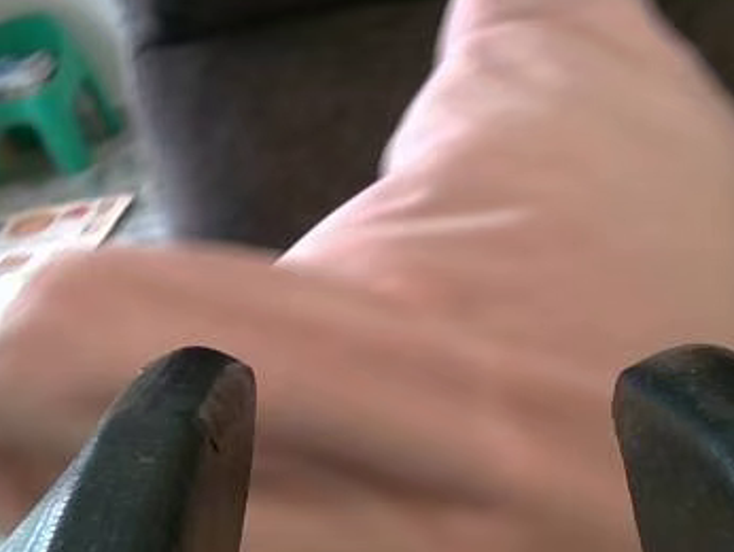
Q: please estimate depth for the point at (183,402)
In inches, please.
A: About 3.2 inches.
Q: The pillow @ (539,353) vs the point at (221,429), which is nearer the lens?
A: The point at (221,429).
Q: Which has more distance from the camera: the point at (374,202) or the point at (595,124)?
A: The point at (595,124).
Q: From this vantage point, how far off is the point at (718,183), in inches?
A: About 12.5 inches.
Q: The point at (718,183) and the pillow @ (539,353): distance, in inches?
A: About 5.8 inches.
